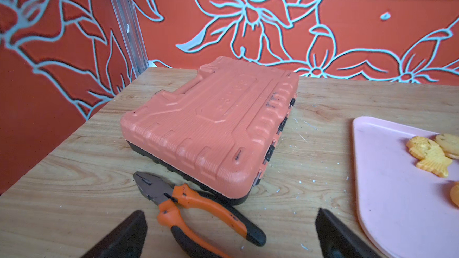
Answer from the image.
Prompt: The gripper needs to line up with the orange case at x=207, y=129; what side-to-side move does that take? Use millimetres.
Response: left by 26 millimetres

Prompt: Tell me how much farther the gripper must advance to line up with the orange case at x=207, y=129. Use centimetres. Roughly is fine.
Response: approx. 12 centimetres

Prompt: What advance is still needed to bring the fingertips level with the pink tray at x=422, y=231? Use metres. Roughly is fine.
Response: approx. 0.05 metres

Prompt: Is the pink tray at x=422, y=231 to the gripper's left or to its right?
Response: right

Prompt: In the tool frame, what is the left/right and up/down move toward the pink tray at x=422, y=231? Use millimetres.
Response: right by 199 millimetres, down by 89 millimetres

